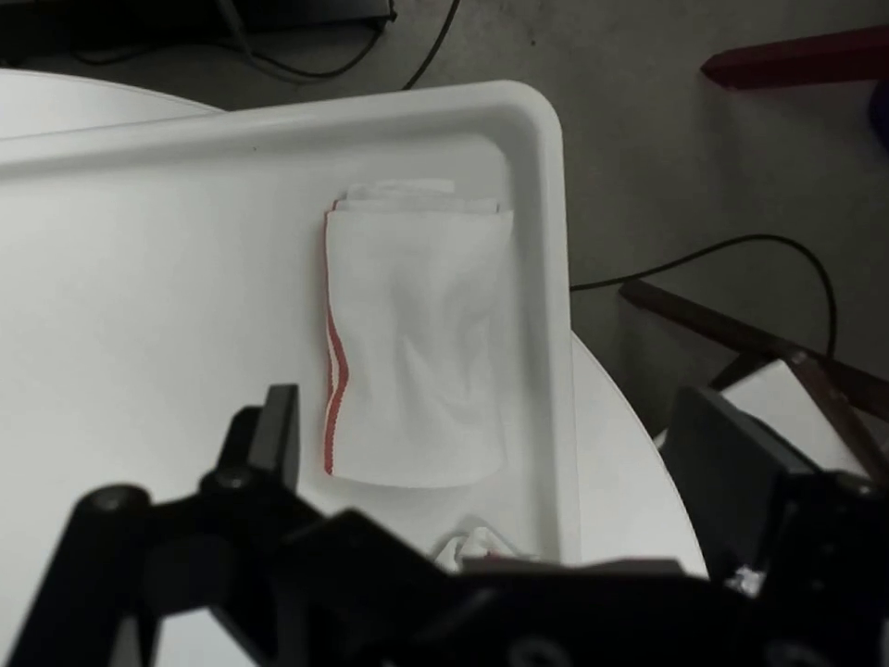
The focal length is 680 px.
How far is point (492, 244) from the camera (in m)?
0.368
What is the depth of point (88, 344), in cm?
37.6
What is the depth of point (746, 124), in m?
1.258
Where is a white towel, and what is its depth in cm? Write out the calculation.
Location: (411, 424)
Edge pixels: (416, 486), (418, 184)
Size in the image = sqrt((418 - 416)^2 + (486 - 184)^2) = 302 px
True size: about 16.4 cm
Depth = focal length * true size / size in the image = 680 * 16.4 / 302 = 36.9 cm
